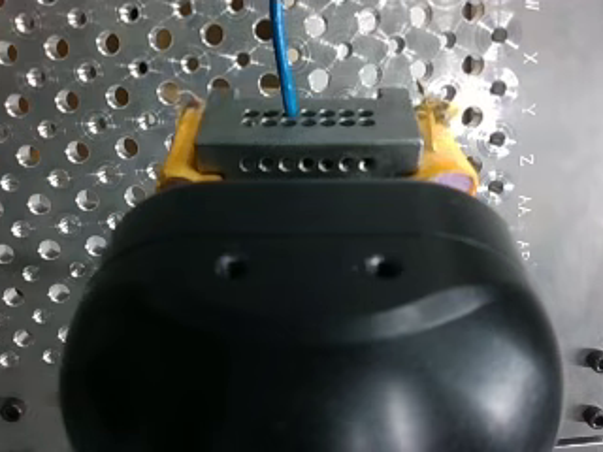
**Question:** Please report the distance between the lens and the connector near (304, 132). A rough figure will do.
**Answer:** 5 in.

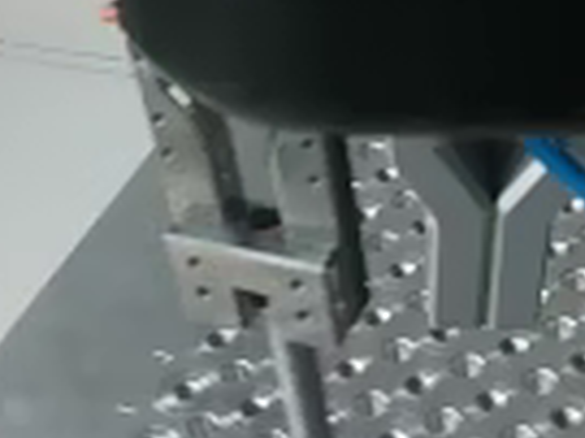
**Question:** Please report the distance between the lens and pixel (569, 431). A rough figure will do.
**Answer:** 13 in.

